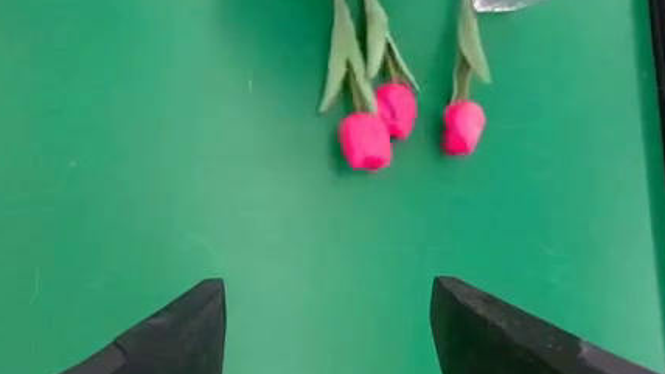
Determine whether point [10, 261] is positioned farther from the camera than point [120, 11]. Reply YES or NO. NO
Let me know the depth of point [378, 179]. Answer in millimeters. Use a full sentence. Measured from the camera, point [378, 179] is 432 mm away.
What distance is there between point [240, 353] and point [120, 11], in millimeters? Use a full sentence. The distance of point [240, 353] from point [120, 11] is about 285 mm.
